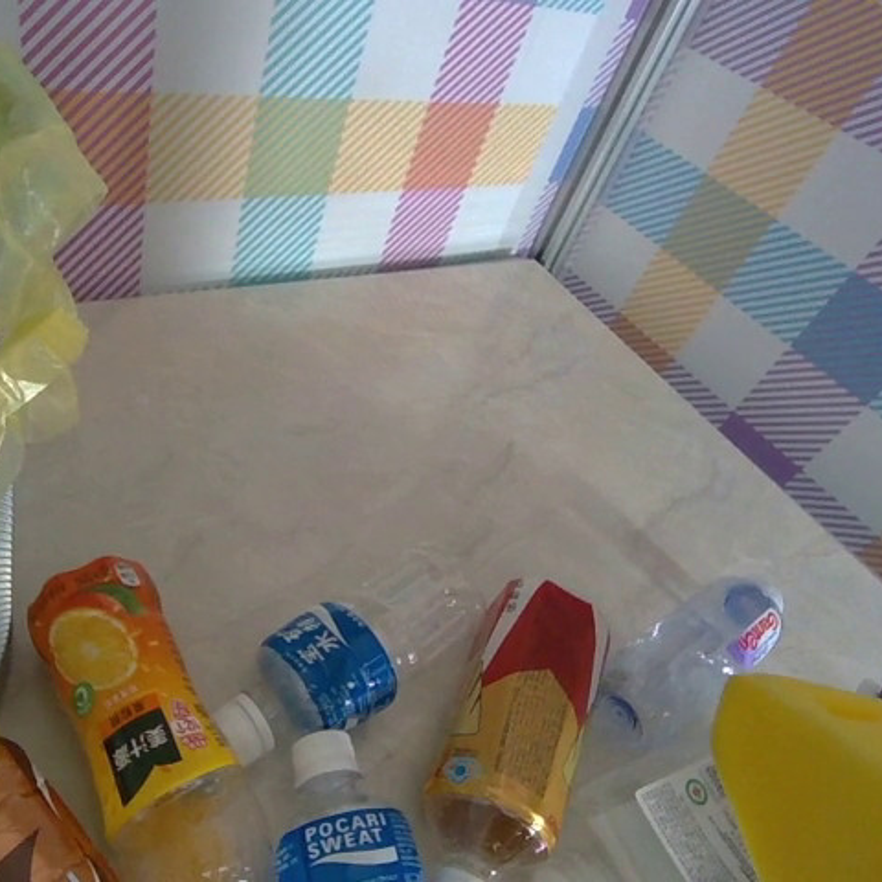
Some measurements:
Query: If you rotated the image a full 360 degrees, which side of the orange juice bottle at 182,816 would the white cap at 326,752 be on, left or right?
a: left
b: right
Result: b
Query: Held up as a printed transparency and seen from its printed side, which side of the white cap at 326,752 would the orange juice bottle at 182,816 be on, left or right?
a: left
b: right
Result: a
